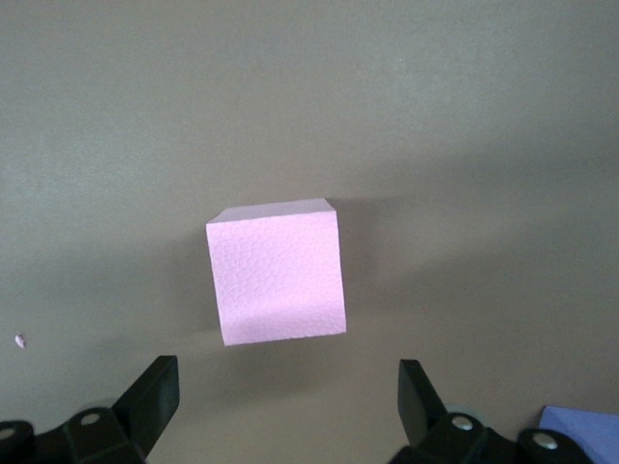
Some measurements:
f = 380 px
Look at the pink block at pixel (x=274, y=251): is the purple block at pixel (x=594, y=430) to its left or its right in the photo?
Right

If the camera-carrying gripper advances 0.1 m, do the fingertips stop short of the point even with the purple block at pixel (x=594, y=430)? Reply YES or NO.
NO

